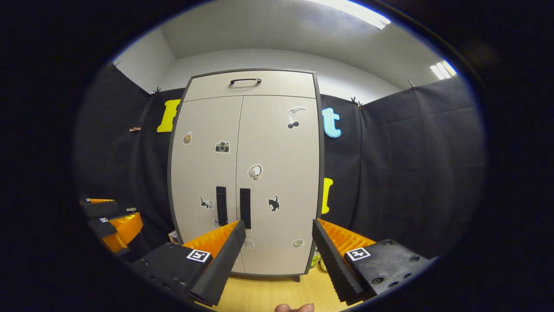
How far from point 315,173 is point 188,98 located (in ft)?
1.857

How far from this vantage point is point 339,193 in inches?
42.85

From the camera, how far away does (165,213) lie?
2.224 feet

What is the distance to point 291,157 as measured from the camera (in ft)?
1.324

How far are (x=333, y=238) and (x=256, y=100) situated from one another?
459 mm

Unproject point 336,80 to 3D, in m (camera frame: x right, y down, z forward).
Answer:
(0.783, -1.208, 1.479)

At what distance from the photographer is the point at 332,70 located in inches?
60.76

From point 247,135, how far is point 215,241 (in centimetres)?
35.4

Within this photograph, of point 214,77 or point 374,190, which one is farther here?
point 374,190

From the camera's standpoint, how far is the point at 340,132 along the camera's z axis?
113.0cm

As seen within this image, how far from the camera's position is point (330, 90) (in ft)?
4.369

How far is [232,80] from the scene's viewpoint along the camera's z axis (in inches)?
16.53

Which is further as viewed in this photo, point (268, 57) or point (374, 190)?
point (268, 57)

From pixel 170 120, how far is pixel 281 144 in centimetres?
84.6

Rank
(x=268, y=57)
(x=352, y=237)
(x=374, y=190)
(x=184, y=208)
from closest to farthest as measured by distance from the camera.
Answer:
(x=352, y=237), (x=184, y=208), (x=374, y=190), (x=268, y=57)

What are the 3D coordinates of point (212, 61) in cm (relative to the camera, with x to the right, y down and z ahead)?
(-84.7, -143.5, 122.6)

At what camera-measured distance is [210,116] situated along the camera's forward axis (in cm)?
40.9

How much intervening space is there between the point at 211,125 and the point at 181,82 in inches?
59.49

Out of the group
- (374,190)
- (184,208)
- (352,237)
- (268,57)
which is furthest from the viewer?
(268,57)

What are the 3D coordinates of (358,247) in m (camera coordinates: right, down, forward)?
(0.063, 0.078, 0.075)

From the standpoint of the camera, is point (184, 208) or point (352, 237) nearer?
point (352, 237)

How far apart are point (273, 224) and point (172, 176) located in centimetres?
39.1

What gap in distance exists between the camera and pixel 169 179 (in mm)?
382
